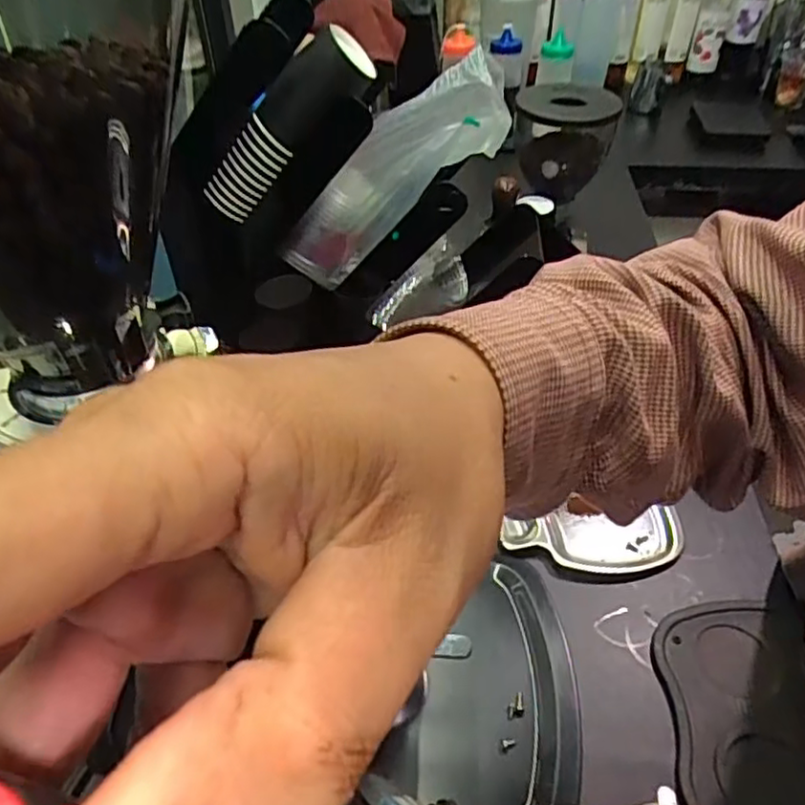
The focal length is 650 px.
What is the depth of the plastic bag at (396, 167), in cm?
58.2
